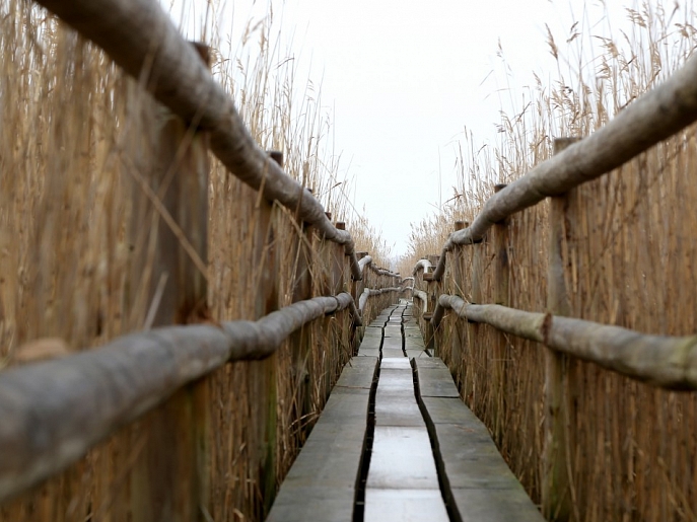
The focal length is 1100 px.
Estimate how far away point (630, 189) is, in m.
2.31
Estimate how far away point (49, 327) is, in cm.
174.7
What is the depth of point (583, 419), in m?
2.48
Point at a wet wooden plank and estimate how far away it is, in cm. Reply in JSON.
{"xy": [402, 459], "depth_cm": 305.3}
